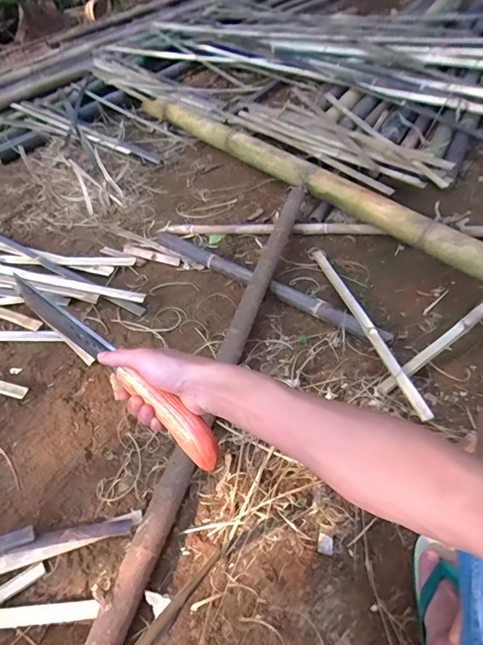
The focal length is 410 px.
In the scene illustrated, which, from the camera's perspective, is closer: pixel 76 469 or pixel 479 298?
pixel 76 469

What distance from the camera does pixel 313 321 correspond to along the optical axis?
1162 mm

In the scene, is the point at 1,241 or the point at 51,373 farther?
the point at 1,241

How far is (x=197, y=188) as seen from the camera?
1652 mm

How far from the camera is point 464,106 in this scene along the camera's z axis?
1883 millimetres

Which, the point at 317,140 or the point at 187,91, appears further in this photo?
the point at 187,91

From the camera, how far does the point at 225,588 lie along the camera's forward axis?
29.19 inches

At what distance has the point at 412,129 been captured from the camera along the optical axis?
1.771m

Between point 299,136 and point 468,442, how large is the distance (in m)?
1.370

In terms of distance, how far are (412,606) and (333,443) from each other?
555mm

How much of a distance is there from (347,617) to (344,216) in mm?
1152

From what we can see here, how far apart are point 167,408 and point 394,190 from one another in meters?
1.336

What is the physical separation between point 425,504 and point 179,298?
0.993m

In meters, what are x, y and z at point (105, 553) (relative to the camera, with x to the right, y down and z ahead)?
(-0.267, 0.453, 0.799)

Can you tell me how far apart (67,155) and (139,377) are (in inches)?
68.95

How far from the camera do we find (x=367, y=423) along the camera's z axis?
0.358 metres

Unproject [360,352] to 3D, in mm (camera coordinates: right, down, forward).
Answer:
(320, 80, 1087)

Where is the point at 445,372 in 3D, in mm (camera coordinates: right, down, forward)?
(519, 127, 1030)

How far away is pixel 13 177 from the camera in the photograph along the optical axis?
1787mm

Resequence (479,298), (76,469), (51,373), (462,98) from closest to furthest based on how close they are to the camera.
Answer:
(76,469) < (51,373) < (479,298) < (462,98)

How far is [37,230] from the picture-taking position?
1.530 m

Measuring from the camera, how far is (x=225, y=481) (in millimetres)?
864

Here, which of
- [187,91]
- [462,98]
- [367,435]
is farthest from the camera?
[187,91]
